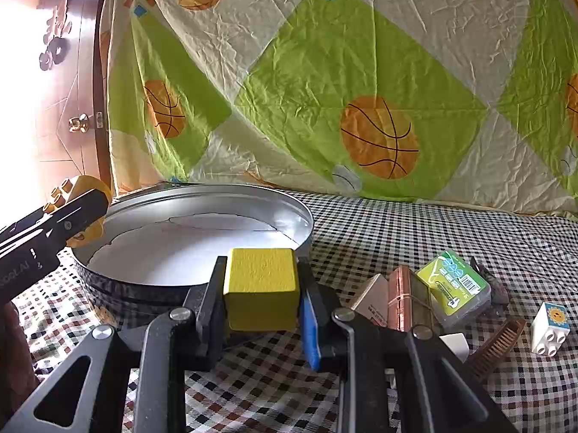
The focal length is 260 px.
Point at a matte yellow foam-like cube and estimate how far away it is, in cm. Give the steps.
Pixel: (260, 282)
Endpoints: (223, 290), (299, 290)
Apparent size = 299 - 223 = 76 px
Physical size ~ 2.7 cm
Depth = focal length * physical size / apparent size = 260 * 2.7 / 76 = 9.2 cm
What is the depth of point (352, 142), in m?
0.473
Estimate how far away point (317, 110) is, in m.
0.482
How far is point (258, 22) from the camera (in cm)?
46.7
